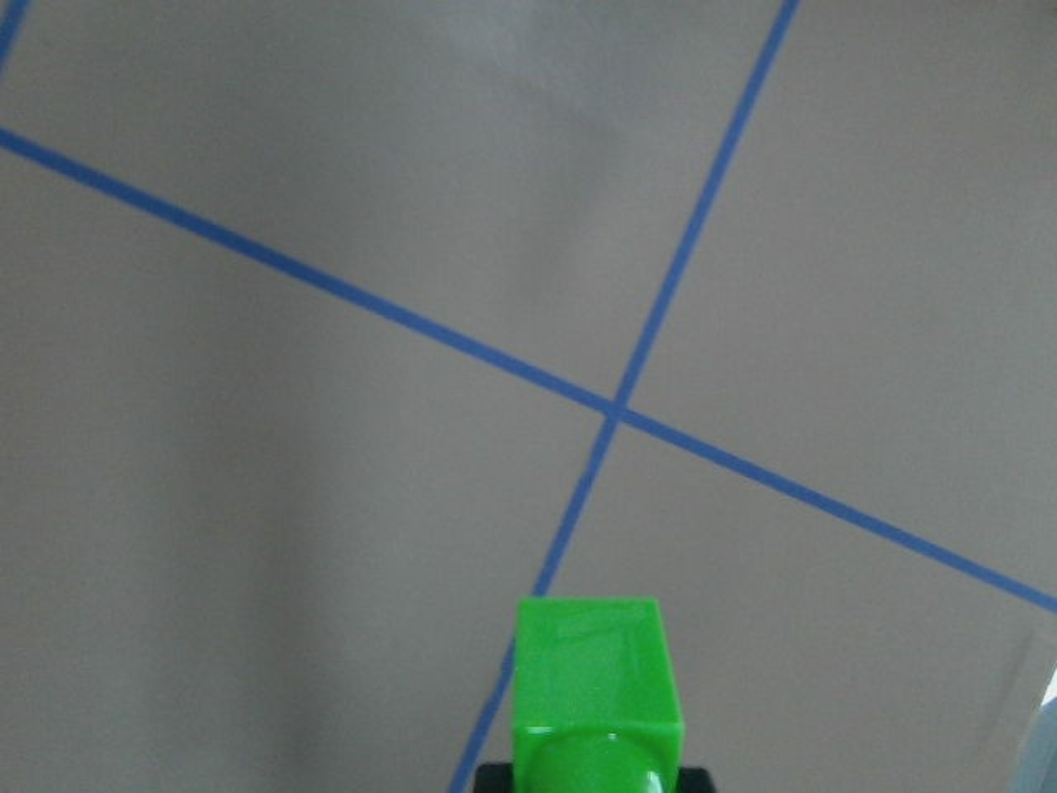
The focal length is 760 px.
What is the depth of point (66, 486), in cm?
43.6
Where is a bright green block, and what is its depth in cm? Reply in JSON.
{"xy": [597, 701], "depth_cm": 14.6}
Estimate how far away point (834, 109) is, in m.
0.507
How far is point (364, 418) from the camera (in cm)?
46.5
